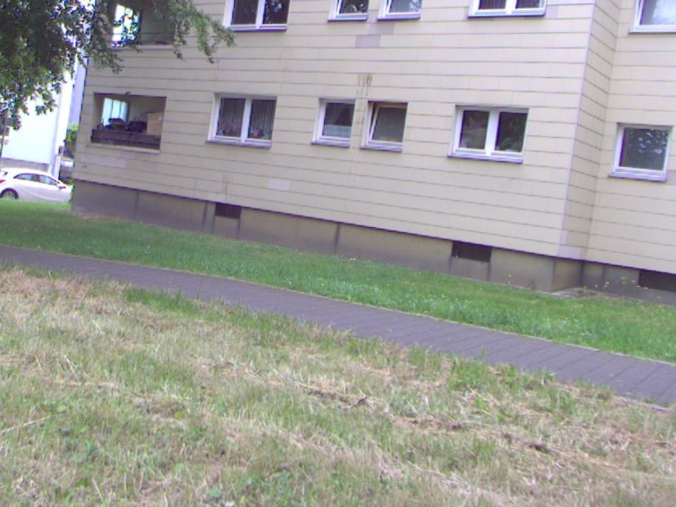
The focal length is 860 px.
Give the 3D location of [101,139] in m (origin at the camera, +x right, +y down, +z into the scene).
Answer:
(-6.55, -3.03, 23.00)

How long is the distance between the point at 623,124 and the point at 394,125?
431 cm

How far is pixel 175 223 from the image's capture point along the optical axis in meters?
21.2

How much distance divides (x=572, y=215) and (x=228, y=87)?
27.8 feet

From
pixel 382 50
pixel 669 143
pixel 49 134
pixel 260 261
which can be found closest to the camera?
pixel 260 261

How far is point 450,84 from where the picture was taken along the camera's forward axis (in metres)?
17.4

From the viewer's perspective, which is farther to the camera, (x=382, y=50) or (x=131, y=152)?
(x=131, y=152)

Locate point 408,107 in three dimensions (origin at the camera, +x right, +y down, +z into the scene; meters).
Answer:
(1.41, -2.96, 18.27)

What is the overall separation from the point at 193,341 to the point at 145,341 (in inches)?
18.1

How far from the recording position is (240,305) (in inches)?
343

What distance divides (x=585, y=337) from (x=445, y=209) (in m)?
7.29

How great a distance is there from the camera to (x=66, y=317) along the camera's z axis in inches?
261

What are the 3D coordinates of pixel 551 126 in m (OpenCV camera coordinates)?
(3.79, -2.24, 16.39)

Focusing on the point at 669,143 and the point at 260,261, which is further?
the point at 669,143

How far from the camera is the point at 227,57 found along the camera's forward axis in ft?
67.0

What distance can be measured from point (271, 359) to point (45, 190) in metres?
28.6

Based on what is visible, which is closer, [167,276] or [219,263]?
[167,276]

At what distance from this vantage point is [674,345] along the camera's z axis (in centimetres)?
1073

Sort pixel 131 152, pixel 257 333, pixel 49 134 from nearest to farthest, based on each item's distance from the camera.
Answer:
1. pixel 257 333
2. pixel 131 152
3. pixel 49 134

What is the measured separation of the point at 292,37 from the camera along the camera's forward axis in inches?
766

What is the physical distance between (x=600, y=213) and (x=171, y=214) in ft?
32.5

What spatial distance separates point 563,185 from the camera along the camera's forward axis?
1624cm

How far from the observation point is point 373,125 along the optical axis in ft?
61.1
